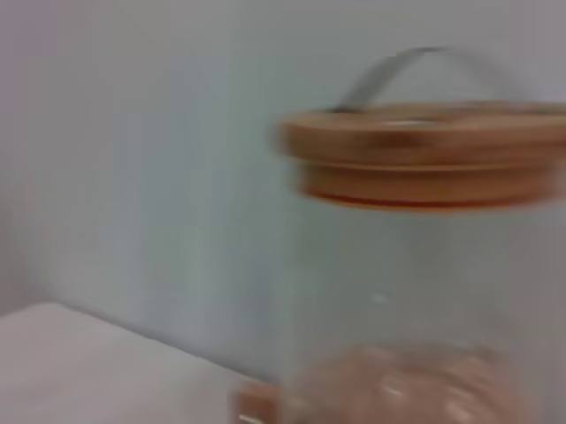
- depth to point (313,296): 54.2 centimetres.
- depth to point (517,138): 21.4 centimetres.
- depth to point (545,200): 23.6 centimetres.
